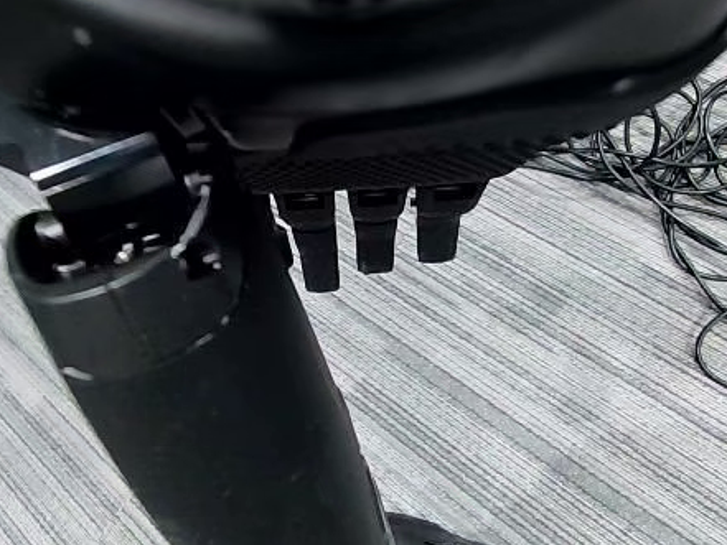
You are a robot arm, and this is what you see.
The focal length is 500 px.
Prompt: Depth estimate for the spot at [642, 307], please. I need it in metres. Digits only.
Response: 0.684

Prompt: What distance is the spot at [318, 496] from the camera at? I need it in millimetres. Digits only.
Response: 92

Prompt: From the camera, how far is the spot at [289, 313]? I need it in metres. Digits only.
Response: 0.083

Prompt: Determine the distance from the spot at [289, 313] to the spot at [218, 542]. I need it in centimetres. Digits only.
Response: 4.5

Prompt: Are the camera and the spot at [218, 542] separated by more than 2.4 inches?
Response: Yes.

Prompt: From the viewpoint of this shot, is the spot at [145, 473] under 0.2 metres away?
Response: Yes.

